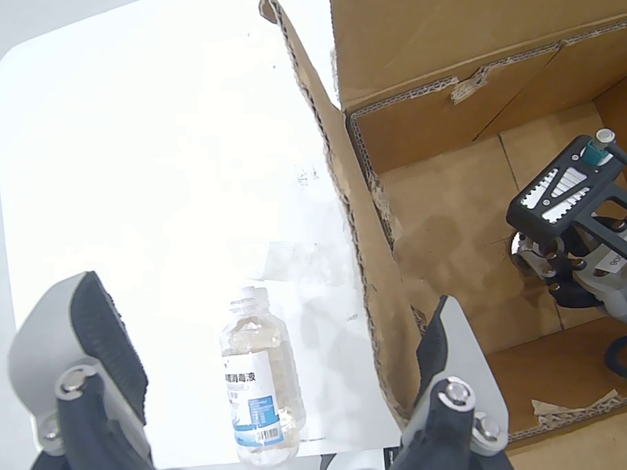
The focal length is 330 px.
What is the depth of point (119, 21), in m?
0.406
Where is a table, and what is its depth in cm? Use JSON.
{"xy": [121, 157], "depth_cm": 40.3}
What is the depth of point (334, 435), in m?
0.368
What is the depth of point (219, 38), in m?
0.388
